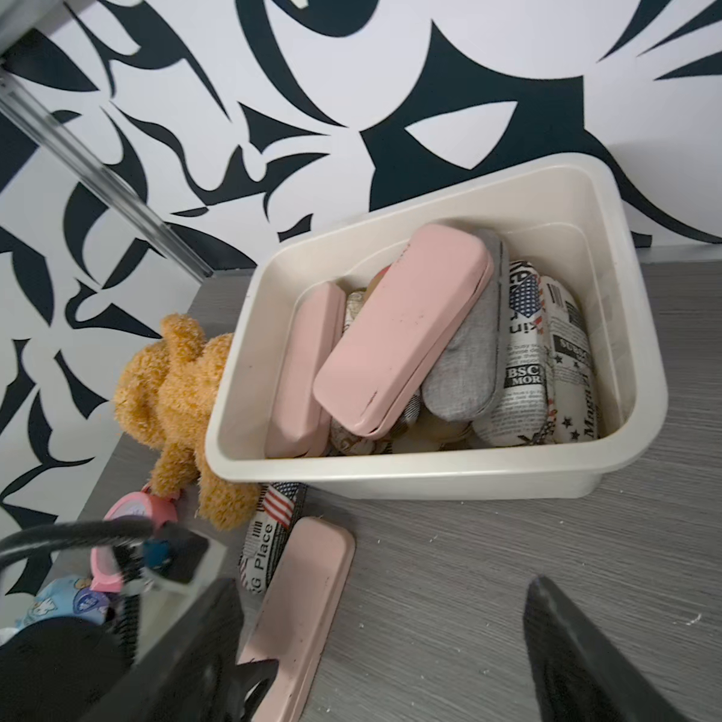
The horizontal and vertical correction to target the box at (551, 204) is 12.8 centimeters to the right and 4.9 centimeters up.
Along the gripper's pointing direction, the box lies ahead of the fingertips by 29.0 centimeters.
